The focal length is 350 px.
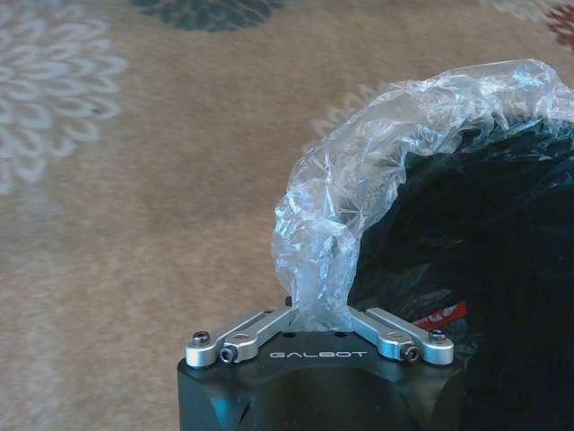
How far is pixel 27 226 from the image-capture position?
1.530ft

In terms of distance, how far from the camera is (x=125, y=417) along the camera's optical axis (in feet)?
1.315

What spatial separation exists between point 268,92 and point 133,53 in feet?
0.807

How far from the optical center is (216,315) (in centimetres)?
46.3

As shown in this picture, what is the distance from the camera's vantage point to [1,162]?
0.496 m

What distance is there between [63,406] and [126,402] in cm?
6.8

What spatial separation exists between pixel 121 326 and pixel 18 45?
0.504m

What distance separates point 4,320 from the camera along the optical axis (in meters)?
0.419

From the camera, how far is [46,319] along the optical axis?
0.427 m

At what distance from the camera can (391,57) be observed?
723 mm

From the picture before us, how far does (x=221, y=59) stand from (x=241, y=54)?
0.042 meters

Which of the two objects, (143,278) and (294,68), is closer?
(143,278)

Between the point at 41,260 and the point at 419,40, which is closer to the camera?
the point at 41,260

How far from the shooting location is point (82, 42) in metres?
0.605

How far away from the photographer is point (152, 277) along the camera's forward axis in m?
0.469

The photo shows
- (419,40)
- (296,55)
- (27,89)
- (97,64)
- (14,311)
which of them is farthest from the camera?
(419,40)

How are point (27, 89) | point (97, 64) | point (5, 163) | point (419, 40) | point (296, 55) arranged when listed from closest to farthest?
point (5, 163) < point (27, 89) < point (97, 64) < point (296, 55) < point (419, 40)

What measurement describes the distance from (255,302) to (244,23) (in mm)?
543

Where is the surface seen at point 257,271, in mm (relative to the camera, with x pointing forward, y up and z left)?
(496, -72, 43)

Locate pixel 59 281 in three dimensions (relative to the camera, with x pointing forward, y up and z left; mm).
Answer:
(446, -78, 291)

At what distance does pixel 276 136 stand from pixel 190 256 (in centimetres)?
24.8

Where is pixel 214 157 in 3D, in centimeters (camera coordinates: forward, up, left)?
(55.8, 9.9, 11.6)

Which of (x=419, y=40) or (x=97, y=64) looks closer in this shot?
(x=97, y=64)
